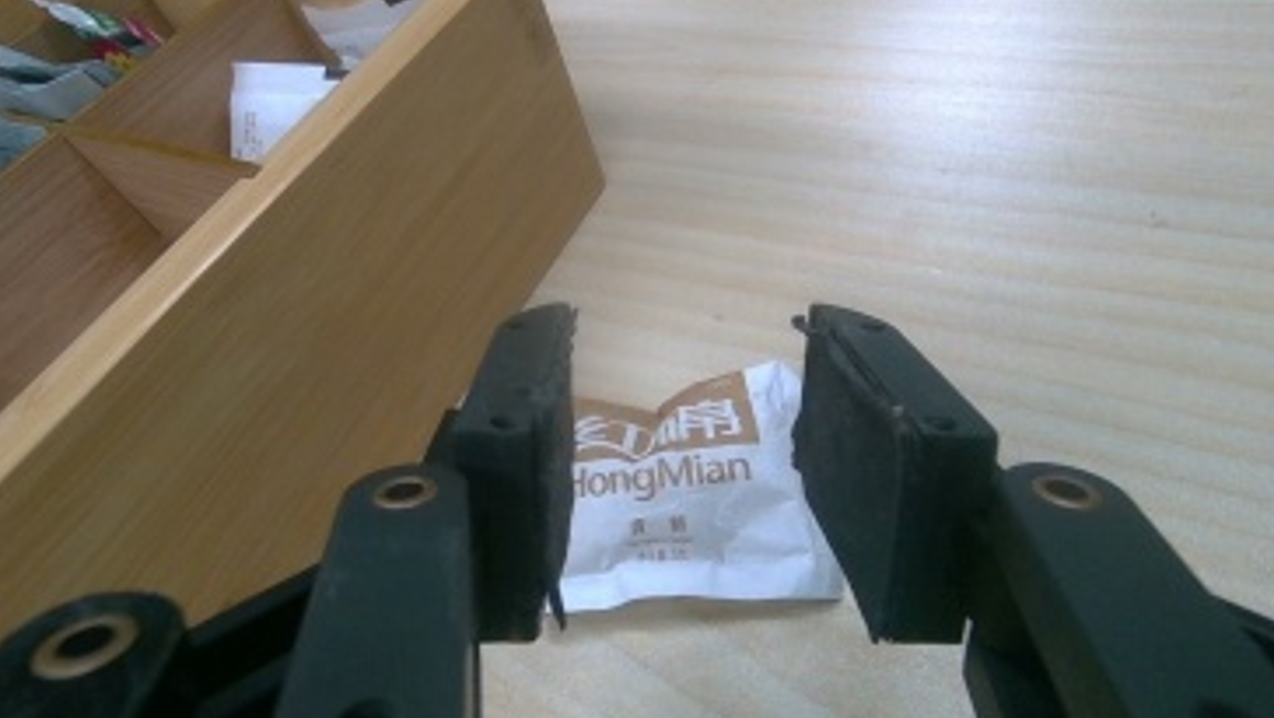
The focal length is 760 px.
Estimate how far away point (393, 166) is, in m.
0.154
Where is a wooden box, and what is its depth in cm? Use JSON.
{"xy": [183, 323], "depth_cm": 12.3}
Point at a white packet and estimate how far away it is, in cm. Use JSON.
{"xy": [694, 523], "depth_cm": 14.3}
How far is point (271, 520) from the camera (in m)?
0.147
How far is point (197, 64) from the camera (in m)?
0.192
